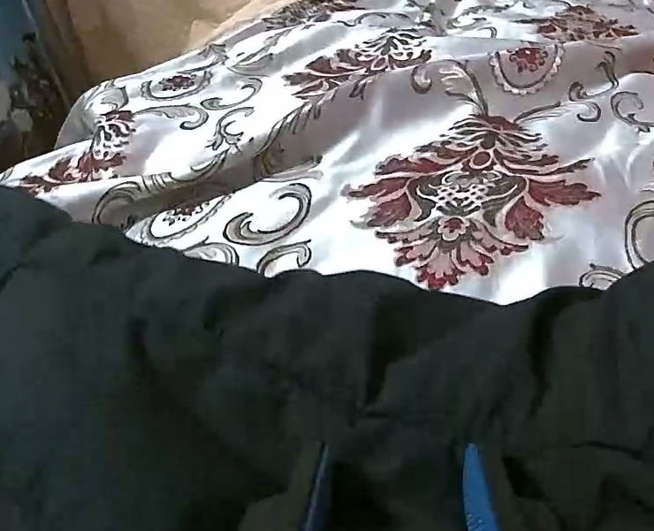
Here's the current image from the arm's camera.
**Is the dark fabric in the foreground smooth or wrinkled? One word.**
Wrinkled

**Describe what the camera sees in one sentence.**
A piece of black fabric fills the lower part of the view, with two blue-edged gripper tips over it, and behind it is a shiny whitish cloth with dark red floral and scroll patterns.

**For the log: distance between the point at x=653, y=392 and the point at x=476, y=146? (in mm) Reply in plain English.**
The distance from the point at x=653, y=392 to the point at x=476, y=146 is 282 millimetres.

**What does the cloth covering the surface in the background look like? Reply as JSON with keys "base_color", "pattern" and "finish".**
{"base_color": "white", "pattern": "red floral with scrolls", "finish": "shiny"}

